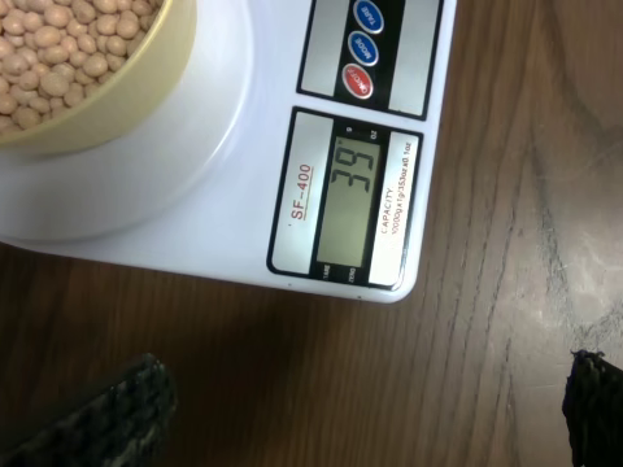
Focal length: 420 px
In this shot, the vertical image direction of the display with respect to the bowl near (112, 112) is down.
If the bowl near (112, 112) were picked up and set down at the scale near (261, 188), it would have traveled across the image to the right.
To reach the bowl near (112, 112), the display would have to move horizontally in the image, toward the left.
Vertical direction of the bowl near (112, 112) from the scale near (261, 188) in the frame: up
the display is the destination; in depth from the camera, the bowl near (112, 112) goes farther
